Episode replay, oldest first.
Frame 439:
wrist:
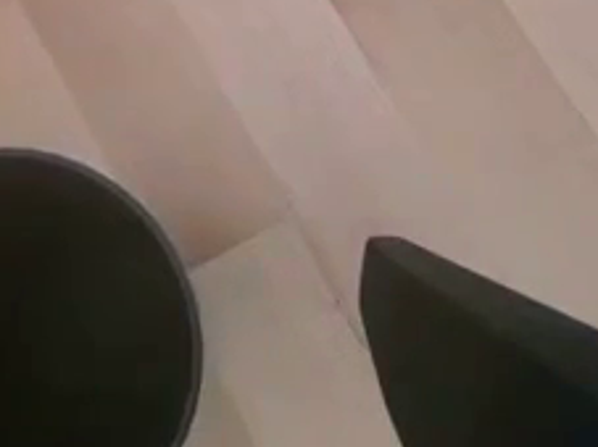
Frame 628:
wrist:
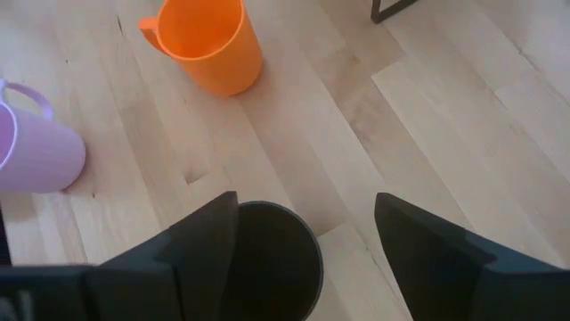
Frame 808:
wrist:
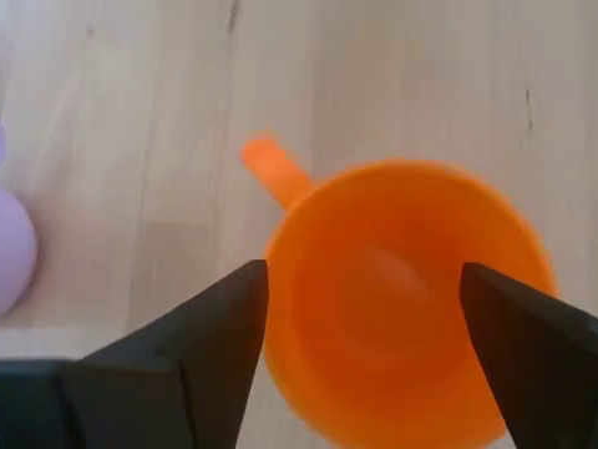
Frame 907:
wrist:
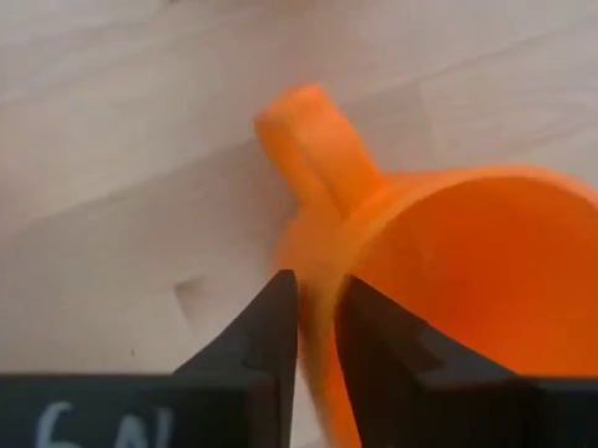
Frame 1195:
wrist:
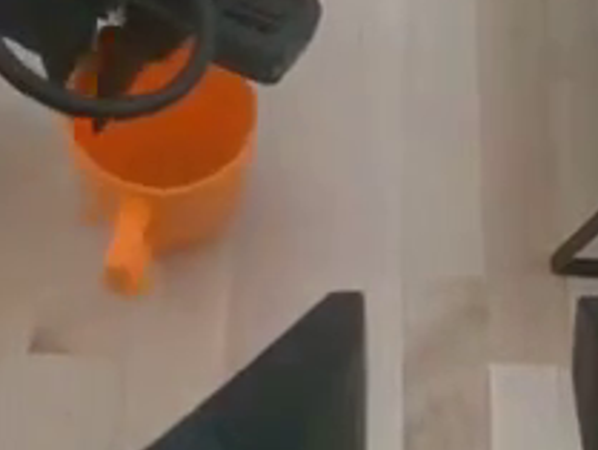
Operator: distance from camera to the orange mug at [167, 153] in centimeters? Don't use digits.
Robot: forty-seven centimetres
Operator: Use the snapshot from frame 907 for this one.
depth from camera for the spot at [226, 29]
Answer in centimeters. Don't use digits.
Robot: fifteen centimetres
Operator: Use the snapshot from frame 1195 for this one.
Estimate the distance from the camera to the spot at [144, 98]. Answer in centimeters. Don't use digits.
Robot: thirty-six centimetres
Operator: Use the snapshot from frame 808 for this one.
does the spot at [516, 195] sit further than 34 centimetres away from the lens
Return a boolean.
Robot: false
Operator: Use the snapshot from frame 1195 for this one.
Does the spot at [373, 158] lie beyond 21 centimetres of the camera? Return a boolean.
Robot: true
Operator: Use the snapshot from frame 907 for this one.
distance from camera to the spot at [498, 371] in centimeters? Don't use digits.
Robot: six centimetres
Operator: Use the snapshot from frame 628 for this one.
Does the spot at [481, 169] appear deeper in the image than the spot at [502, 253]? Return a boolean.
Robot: true
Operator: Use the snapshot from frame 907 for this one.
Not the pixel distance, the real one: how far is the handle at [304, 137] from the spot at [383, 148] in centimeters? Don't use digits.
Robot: seven centimetres
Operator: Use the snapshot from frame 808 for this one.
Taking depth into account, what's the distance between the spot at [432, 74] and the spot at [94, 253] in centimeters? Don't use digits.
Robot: twenty centimetres
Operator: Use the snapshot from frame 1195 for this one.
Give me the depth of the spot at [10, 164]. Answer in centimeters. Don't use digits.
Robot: fifty centimetres
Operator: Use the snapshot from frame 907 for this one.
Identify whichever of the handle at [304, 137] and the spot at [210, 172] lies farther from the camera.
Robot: the spot at [210, 172]
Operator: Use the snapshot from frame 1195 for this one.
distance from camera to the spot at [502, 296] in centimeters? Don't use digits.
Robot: fifty centimetres
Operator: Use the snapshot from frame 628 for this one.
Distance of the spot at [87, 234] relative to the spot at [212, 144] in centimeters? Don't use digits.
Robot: seventeen centimetres
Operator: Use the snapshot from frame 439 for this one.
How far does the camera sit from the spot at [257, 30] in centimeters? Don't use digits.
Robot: twenty-nine centimetres
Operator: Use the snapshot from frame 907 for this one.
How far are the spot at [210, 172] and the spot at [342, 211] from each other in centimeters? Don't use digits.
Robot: seven centimetres
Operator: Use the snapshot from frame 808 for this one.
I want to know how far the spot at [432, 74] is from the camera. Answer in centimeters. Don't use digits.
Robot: twenty-one centimetres
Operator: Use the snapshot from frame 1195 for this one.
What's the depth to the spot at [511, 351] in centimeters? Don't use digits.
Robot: forty-nine centimetres
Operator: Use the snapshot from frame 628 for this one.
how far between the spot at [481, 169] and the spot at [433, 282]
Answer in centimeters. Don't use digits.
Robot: twenty-five centimetres
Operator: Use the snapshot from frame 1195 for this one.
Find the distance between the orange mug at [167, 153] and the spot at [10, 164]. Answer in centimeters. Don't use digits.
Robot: nine centimetres
